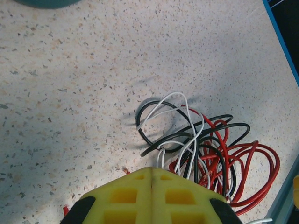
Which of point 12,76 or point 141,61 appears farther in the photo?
point 141,61

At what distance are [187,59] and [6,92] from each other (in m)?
0.199

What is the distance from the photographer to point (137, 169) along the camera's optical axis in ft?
0.551

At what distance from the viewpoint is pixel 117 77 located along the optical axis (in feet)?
0.582

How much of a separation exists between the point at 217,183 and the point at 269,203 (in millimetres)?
148

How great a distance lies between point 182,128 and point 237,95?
5.69 inches

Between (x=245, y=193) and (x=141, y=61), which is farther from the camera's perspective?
(x=245, y=193)

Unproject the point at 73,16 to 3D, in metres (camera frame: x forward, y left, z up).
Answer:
(0.166, 0.070, 0.088)

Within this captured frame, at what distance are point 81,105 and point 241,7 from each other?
0.402 meters

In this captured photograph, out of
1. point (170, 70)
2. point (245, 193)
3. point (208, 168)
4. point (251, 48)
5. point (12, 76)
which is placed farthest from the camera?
point (251, 48)

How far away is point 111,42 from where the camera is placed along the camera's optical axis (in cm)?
18.3

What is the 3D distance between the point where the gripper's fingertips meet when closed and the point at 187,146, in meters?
0.090

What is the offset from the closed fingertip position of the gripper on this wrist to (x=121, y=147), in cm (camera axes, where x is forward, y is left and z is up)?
(7.1, 2.7, 0.2)

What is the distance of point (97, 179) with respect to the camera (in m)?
0.147

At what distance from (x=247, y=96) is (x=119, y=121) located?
0.241 metres

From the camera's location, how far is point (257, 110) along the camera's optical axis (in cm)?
31.8

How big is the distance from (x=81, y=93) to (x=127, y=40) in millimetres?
81

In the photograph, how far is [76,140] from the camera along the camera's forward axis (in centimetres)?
14.5

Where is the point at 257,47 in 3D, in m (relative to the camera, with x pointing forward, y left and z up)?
(0.377, -0.225, 0.135)

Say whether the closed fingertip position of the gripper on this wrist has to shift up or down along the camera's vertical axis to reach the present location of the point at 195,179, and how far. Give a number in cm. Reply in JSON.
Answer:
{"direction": "down", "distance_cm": 2.8}

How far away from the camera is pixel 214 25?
30.0 centimetres

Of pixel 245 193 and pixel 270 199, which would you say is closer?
pixel 245 193

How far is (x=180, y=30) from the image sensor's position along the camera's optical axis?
24.9 centimetres

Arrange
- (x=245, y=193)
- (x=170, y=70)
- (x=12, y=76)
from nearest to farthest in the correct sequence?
(x=12, y=76), (x=170, y=70), (x=245, y=193)

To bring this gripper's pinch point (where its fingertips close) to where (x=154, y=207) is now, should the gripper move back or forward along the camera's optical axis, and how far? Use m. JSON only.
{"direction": "back", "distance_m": 0.035}

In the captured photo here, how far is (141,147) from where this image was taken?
175 mm

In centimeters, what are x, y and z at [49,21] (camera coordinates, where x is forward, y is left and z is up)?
(15.3, 8.5, 7.7)
